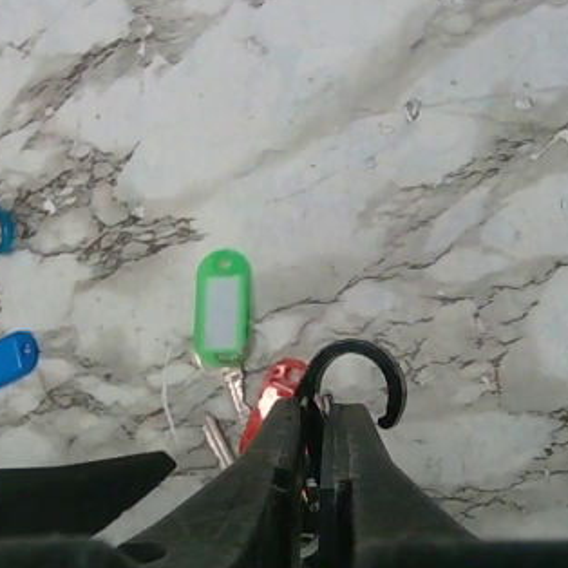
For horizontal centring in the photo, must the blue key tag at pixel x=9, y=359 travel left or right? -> right
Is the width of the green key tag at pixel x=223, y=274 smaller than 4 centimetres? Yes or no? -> Yes
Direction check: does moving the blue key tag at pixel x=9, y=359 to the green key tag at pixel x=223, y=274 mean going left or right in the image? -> right
